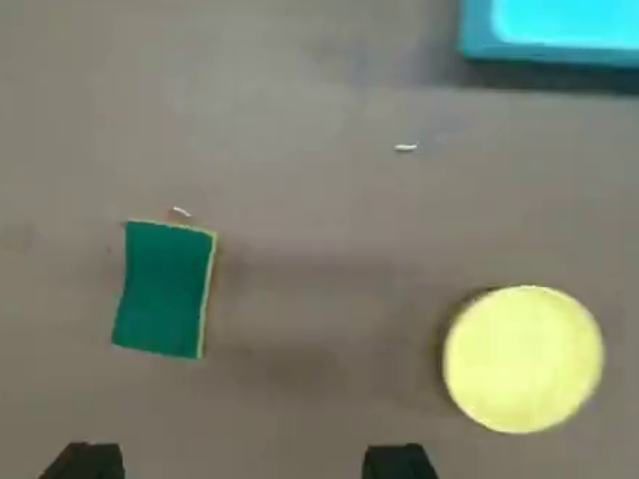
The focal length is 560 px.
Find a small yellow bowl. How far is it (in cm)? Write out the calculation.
Position in the image: (524, 361)
Opposite edges: (443, 359), (603, 359)
Size in the image = 603 - 443 = 160 px
Real size ≈ 12.0 cm
Depth = focal length × real size / size in the image = 560 × 12.0 / 160 = 42.0 cm
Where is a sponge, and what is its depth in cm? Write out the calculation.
Position in the image: (168, 257)
Opposite edges: (156, 352), (172, 224)
Size in the image = √((172 - 156)² + (352 - 224)²) = 129 px
Real size ≈ 10.7 cm
Depth = focal length × real size / size in the image = 560 × 10.7 / 129 = 46.4 cm
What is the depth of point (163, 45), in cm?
42.3
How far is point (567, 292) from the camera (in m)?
0.460
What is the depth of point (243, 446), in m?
0.489
